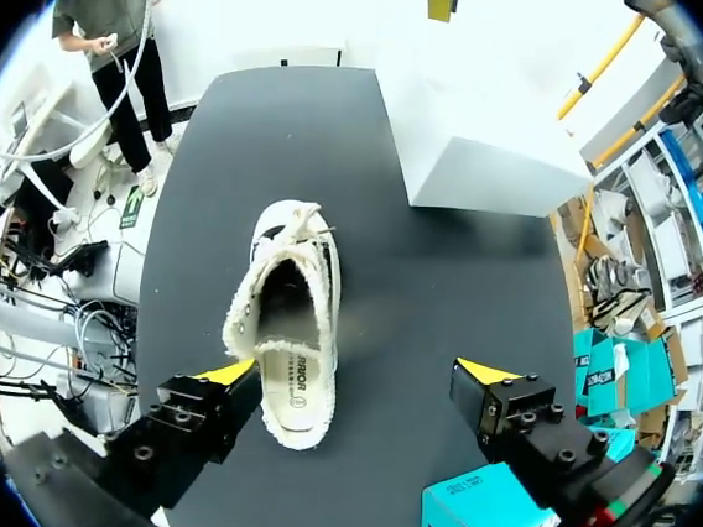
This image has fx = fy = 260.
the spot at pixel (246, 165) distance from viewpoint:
34.8 cm
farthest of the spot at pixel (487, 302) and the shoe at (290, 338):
the spot at pixel (487, 302)
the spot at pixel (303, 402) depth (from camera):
23.8 cm
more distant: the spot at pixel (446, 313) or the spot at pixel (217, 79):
the spot at pixel (217, 79)
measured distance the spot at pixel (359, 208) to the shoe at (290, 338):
20.0 cm
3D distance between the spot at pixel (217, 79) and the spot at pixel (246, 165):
32.4 cm
